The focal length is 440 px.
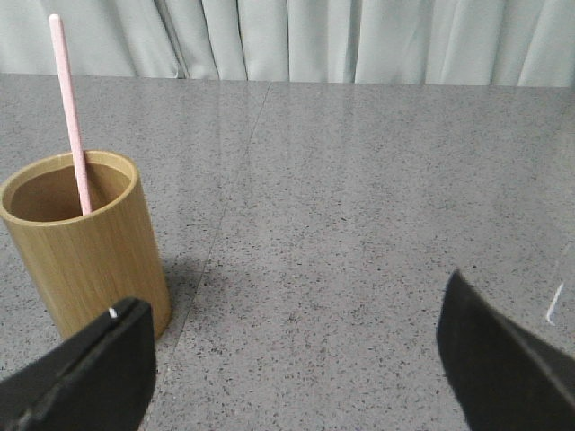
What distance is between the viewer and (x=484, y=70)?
0.693 m

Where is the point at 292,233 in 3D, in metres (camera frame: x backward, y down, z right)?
(-0.428, 0.028, 0.008)

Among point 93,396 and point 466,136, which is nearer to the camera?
point 93,396

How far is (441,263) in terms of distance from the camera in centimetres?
39.3

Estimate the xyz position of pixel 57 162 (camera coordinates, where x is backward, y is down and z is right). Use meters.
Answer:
(-0.299, -0.029, -0.153)

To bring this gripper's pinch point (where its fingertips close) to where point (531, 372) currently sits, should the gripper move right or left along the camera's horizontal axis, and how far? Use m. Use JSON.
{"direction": "right", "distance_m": 0.039}

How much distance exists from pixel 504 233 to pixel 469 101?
305 millimetres

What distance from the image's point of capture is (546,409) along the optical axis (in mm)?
71

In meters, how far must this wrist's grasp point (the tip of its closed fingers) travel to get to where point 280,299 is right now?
0.251

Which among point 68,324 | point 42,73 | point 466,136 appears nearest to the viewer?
point 68,324

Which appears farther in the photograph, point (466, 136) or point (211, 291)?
point (466, 136)

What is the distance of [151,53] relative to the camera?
74.4 centimetres

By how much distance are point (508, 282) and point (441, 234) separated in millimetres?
72

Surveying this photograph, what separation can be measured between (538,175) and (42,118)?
2.141ft

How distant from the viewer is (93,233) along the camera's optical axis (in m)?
0.254

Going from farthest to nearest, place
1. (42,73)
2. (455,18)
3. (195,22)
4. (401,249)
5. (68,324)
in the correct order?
(42,73)
(195,22)
(455,18)
(401,249)
(68,324)

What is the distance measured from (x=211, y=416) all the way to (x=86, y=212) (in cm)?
15.7

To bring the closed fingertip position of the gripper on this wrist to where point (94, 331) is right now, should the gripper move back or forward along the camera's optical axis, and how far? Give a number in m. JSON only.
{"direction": "back", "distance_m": 0.023}

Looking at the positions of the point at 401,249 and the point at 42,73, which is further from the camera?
the point at 42,73

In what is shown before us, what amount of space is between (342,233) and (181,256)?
0.154 m

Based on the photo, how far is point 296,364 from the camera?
12.42 inches

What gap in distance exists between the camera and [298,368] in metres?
0.313

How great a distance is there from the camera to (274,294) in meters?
0.368

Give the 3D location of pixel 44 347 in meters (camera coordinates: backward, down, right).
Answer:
(-0.331, 0.105, -0.178)

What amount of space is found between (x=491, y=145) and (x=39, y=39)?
0.728 m

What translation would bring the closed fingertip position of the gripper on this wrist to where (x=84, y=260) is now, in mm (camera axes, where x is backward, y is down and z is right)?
(-143, 1, -120)

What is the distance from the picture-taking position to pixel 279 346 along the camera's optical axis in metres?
0.328
